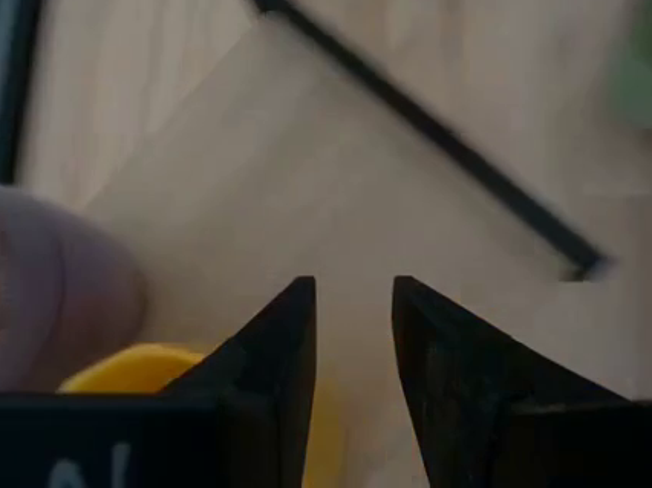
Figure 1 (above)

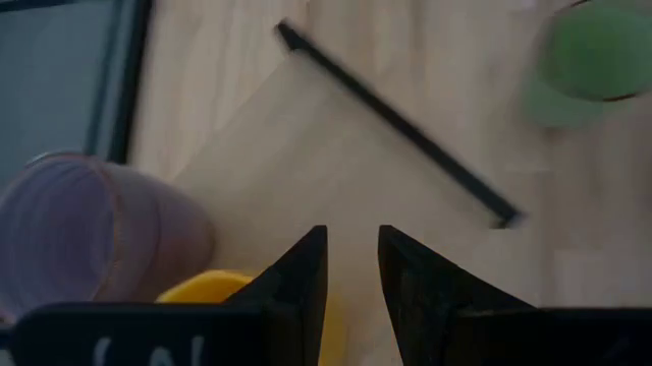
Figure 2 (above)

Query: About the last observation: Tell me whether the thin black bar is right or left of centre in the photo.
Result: Right
